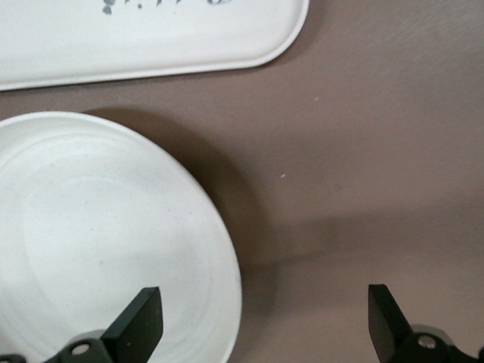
Does the plate at column 88, row 235 lie on the left-hand or right-hand side of the gripper?
Left
How far must you still advance to be level with the plate at column 88, row 235 in centimetres?
6.1 centimeters
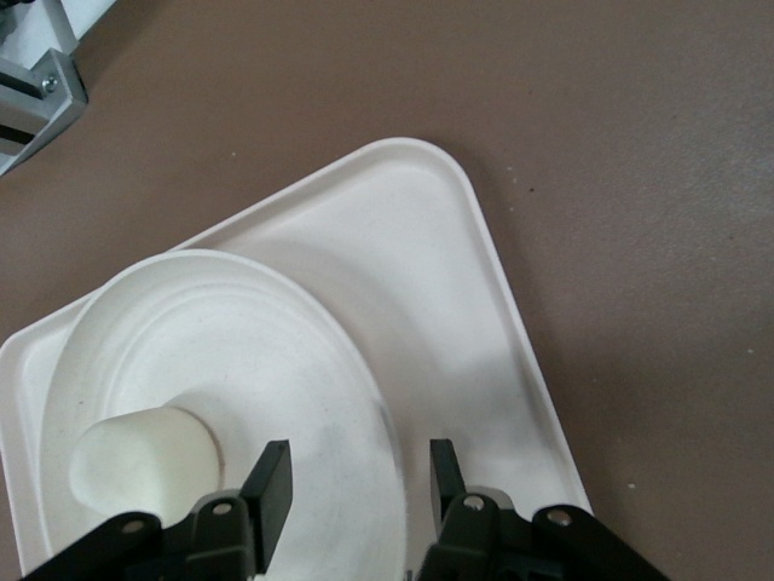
Does the bun at column 145, row 466 lie on the left-hand or right-hand side of the gripper?
Left
How far must you still advance to be level with the bun at column 145, row 466 in centimetres?
1.9 centimeters
